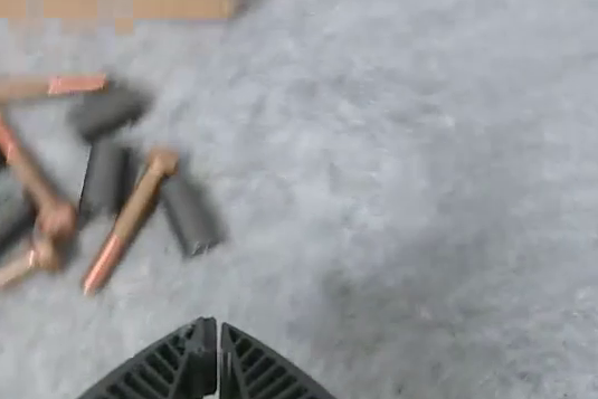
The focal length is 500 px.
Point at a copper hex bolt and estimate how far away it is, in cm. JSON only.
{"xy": [162, 161], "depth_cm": 23.2}
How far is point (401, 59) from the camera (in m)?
0.27
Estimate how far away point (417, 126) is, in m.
0.26
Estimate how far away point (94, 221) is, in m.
0.23
